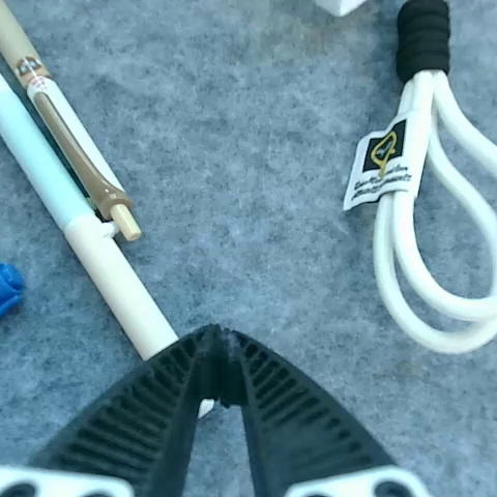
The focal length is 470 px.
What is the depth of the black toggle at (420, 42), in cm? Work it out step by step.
Physical size ≈ 1.6 cm
Edges: (398, 42), (448, 42)
Size in the image = 448 − 398 = 50 px
Distance = focal length × physical size / size in the image = 470 × 1.6 / 50 = 15.0 cm
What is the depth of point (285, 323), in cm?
14.3
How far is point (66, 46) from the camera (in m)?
0.172
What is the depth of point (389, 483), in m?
0.074
